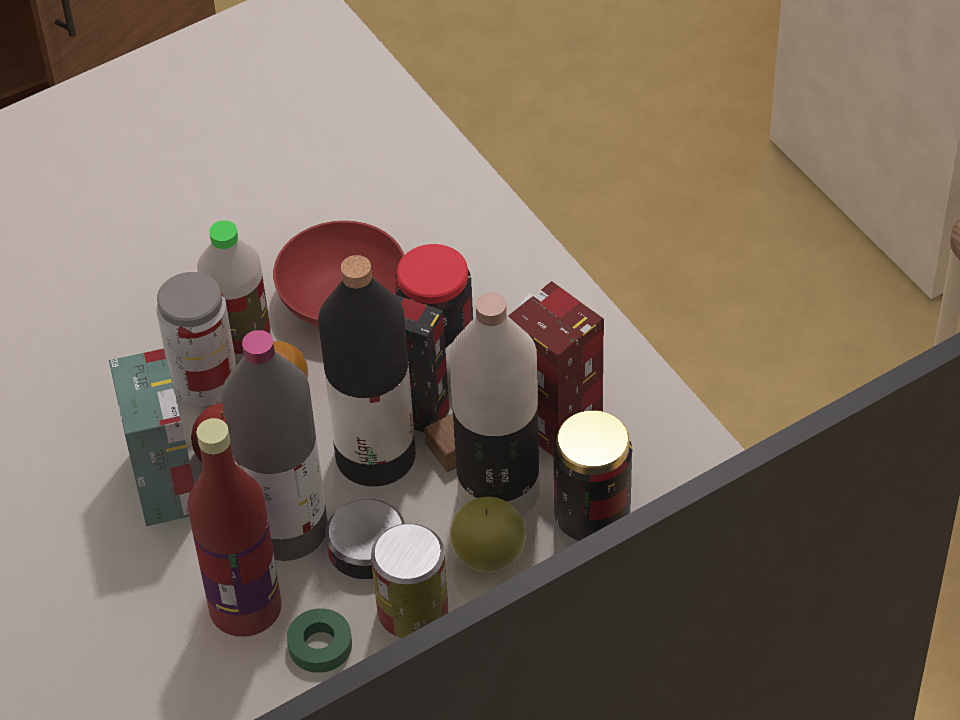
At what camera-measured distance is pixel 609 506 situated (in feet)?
8.463

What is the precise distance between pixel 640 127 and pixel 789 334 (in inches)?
19.82

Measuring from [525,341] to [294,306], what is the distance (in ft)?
1.416

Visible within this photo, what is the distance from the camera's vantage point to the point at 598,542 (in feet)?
6.686

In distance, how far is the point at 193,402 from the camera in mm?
2753

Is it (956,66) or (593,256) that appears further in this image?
(593,256)

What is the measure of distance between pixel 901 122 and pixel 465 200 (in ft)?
3.448

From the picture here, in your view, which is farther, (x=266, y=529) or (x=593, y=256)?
(x=593, y=256)

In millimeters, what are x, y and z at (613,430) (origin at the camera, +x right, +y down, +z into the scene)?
(137, 72, 2555)

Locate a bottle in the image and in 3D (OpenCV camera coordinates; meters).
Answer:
(367, 378), at (-0.115, 0.019, 2.542)

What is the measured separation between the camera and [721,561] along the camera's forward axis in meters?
2.161

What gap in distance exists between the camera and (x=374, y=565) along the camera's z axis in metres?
2.494

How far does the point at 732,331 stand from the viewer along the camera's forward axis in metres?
3.891

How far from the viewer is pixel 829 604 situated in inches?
92.30

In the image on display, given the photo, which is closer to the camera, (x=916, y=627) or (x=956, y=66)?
(x=916, y=627)

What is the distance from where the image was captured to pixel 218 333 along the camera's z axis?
105.51 inches

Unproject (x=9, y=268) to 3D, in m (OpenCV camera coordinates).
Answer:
(-0.548, -0.107, 2.901)

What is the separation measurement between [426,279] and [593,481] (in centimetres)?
33.4
